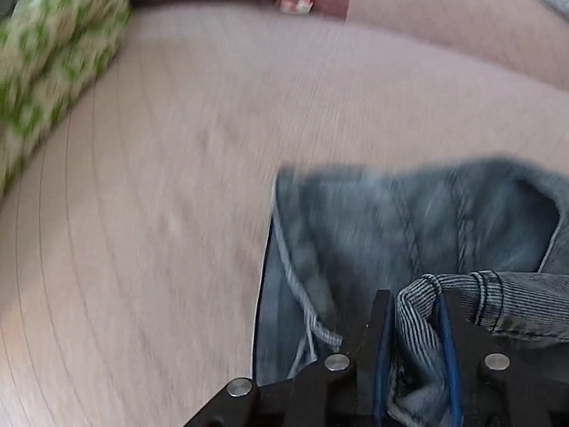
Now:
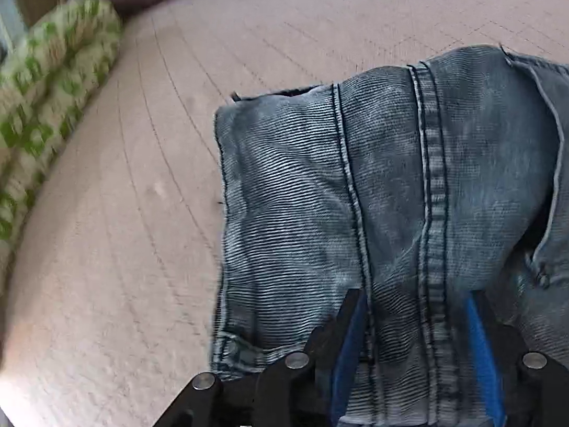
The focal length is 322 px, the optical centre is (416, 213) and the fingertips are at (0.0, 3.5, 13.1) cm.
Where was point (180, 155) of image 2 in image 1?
[197, 195]
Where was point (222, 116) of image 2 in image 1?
[286, 187]
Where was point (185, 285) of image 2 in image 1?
[211, 336]
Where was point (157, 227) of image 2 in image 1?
[173, 268]
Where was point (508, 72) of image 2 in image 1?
[515, 179]
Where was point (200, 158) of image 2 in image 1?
[219, 205]
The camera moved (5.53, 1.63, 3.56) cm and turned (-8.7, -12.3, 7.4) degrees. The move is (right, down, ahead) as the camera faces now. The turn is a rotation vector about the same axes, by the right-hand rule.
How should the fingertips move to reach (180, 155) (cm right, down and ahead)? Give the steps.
Same point in image 1: (197, 195)
Lens distortion: too large to triangulate
Depth by eye ≈ 18.7 cm
Right of the camera ≈ -17.4 cm
Down from the camera ≈ -4.3 cm
Offset = (right, down, depth) - fingertips = (-17.4, -4.3, 18.7) - (0.0, 3.5, 13.1) = (-17.4, -7.8, 5.6) cm
Between the fingers? no
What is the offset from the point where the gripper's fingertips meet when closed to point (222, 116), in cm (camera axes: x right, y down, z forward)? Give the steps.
Same point in image 1: (286, 187)
Lens distortion: too large to triangulate
Depth by eye ≈ 13.6 cm
Right of the camera ≈ -9.9 cm
Down from the camera ≈ -5.0 cm
Offset = (right, down, depth) - fingertips = (-9.9, -5.0, 13.6) - (0.0, 3.5, 13.1) = (-9.9, -8.5, 0.5) cm
Between the fingers? no
